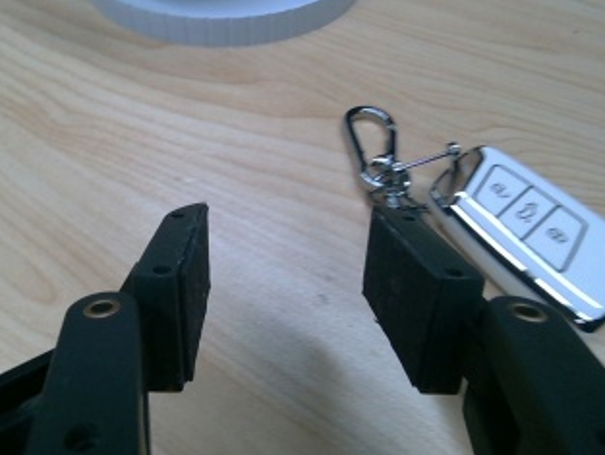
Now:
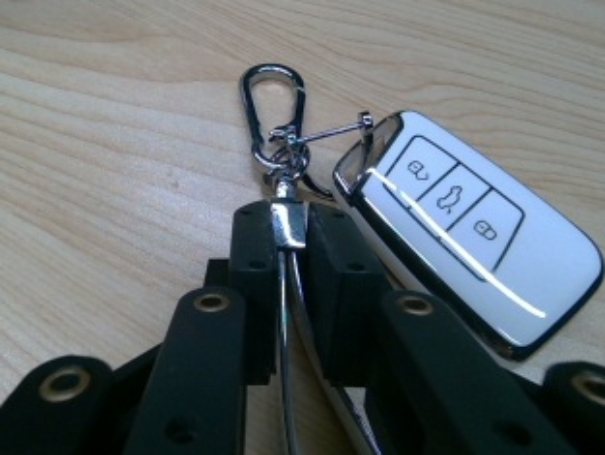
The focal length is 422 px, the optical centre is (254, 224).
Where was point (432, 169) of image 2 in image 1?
[510, 189]
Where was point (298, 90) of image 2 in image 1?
[389, 127]
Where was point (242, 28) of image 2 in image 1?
[337, 76]
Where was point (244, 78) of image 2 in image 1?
[347, 116]
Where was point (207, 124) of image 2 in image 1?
[319, 151]
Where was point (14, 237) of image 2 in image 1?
hidden
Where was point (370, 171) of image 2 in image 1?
[462, 190]
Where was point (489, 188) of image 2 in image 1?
[558, 205]
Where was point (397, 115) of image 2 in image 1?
[477, 149]
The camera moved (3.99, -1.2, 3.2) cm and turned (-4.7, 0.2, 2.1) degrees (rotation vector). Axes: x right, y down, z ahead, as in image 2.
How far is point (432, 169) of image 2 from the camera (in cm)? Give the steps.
Match in image 1: (510, 189)
Lens distortion: small
With the camera's turn undone = (510, 189) rotated by (4.7, -0.2, -2.1) degrees = (509, 144)
Disparity in x = 509 - 432 = 77 px
Pixels from centre = 509 - 254 = 255 px
Depth = (focal length × move right - pixels from centre × move ahead) / disparity = (422 × 3.99 - 255 × 3.2) / 77 = (1683.78 - 816) / 77 = 867.78 / 77 = 11.3 cm
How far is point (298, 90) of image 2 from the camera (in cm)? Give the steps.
Match in image 1: (389, 127)
Lens distortion: small
With the camera's turn undone = (389, 127) rotated by (4.7, -0.2, -2.1) degrees = (386, 85)
Disparity in x = 386 - 298 = 88 px
Pixels from centre = 386 - 254 = 132 px
Depth = (focal length × move right - pixels from centre × move ahead) / disparity = (422 × 3.99 - 132 × 3.2) / 88 = (1683.78 - 422.4) / 88 = 1261.38 / 88 = 14.3 cm
